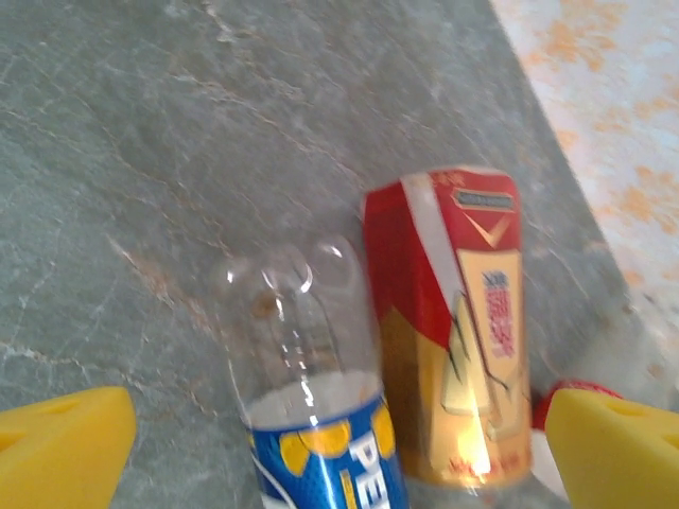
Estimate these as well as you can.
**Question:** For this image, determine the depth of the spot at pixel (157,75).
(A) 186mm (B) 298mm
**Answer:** A

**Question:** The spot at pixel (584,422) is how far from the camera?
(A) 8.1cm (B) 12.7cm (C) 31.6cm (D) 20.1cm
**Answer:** A

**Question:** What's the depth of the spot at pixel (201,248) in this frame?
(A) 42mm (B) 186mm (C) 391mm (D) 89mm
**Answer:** B

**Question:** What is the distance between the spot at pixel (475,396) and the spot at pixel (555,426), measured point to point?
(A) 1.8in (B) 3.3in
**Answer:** B

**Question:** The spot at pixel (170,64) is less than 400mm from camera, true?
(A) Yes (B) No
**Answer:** A

